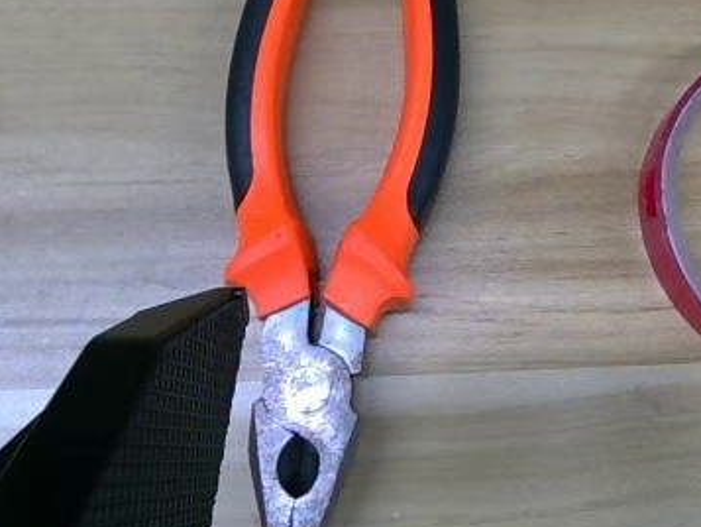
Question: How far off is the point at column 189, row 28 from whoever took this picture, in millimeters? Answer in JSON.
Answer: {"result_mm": 210}

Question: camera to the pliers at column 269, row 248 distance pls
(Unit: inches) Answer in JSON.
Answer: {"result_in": 7.2}

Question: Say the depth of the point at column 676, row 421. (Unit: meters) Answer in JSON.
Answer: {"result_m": 0.192}

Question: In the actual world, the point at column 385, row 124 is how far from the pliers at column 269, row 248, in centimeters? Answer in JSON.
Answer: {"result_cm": 4.8}

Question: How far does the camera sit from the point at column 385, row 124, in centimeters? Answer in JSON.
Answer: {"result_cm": 20.4}

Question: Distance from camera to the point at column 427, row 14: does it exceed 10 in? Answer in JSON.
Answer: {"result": false}

